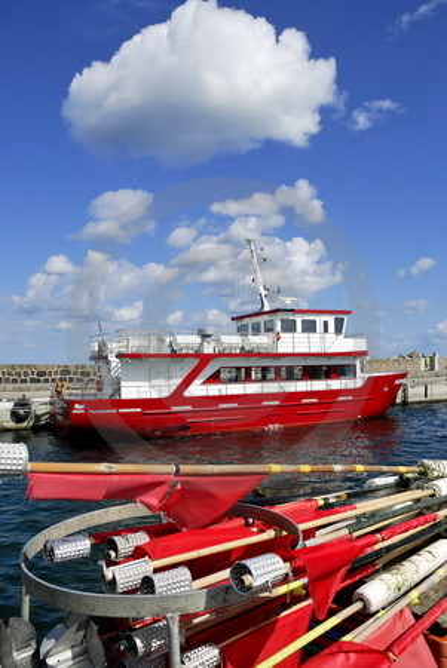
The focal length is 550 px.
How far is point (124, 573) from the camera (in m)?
4.29
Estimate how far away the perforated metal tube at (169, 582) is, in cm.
402.7
